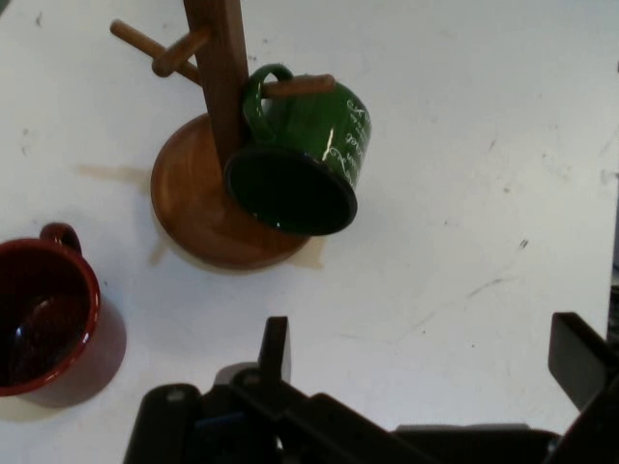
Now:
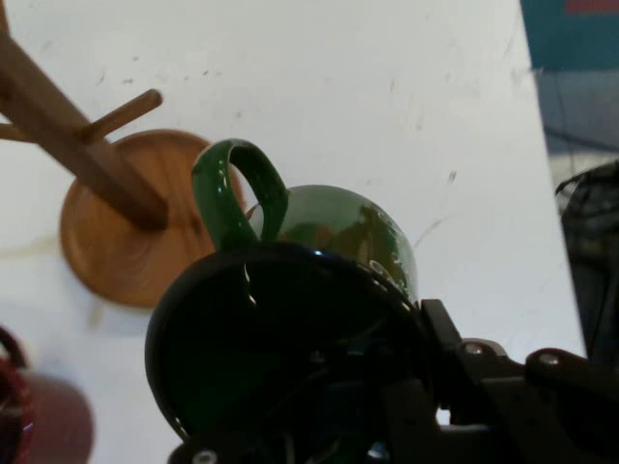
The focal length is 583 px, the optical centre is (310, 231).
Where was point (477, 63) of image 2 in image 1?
[573, 152]
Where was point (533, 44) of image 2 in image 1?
hidden
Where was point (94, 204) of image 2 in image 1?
[191, 155]
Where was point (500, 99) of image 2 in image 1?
[585, 191]
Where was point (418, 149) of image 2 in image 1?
[499, 209]
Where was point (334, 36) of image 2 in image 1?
[451, 84]
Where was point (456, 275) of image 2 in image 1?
[502, 332]
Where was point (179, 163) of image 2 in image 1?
hidden
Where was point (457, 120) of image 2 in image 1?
[542, 196]
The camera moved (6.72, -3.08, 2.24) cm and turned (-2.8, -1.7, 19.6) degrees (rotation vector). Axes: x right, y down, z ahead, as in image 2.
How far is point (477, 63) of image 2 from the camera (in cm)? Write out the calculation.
In image 1: (573, 152)
Lens distortion: small
With the camera's turn undone = (573, 152) rotated by (2.8, 1.7, -19.6) degrees = (549, 33)
Shift in x = 549 - 477 = 72 px
Pixels from centre = 549 - 310 = 239 px
Depth = (focal length * move right - pixels from centre * move ahead) / shift = (583 * 6.72 - 239 * 2.24) / 72 = (3917.76 - 535.36) / 72 = 3382.4 / 72 = 47.0 cm
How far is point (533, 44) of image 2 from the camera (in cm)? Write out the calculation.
In image 1: hidden, so can't triangulate
Depth ≈ 106.9 cm
